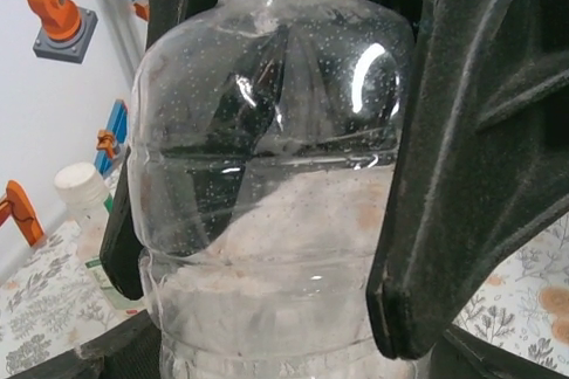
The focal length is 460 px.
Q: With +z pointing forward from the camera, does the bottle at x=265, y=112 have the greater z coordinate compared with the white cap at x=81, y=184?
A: no
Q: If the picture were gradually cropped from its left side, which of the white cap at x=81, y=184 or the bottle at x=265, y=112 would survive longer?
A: the bottle
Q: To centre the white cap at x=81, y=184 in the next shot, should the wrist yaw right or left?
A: left
